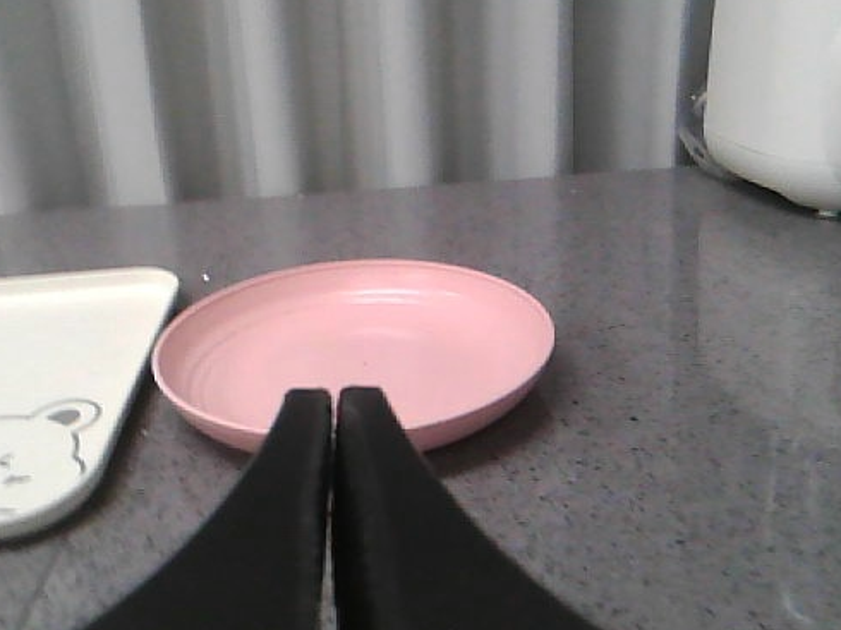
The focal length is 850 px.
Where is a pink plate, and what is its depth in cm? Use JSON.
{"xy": [452, 340], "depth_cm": 44.7}
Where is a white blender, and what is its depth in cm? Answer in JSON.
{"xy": [795, 84], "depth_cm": 57.7}
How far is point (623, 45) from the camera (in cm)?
78.2
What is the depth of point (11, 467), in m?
0.372
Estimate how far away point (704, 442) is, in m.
0.357
